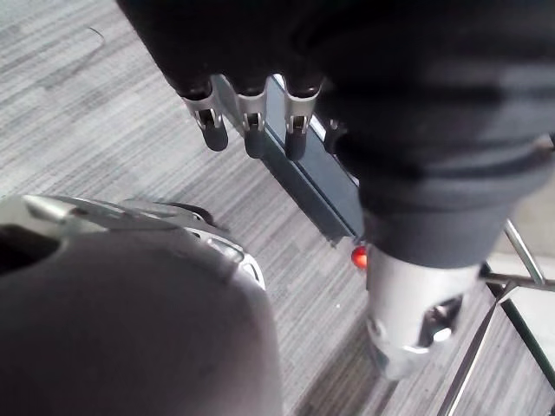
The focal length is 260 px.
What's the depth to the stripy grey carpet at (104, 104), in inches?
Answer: about 21.3 inches
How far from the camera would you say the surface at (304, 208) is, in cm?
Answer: about 67.3 centimeters
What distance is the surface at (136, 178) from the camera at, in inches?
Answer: about 21.7 inches
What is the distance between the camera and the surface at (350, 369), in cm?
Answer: about 66.0 centimeters
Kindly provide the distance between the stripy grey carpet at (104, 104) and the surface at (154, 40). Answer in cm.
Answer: about 59.8 centimeters
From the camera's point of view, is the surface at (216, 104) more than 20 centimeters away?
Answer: no
